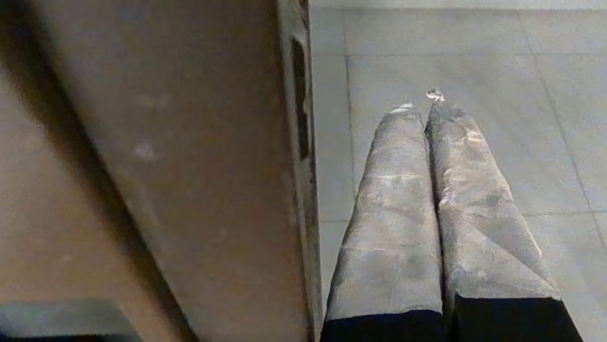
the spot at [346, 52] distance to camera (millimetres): 1641
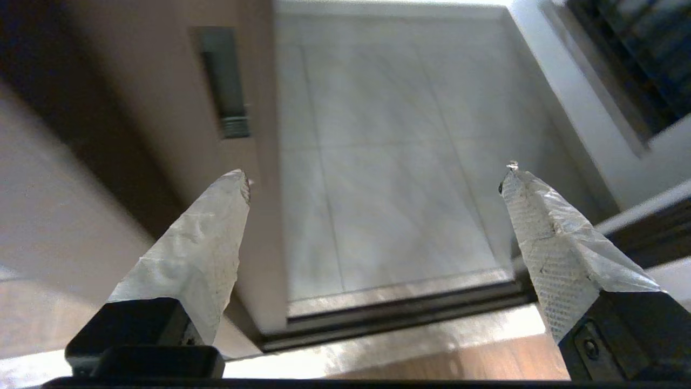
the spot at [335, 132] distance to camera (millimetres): 1460
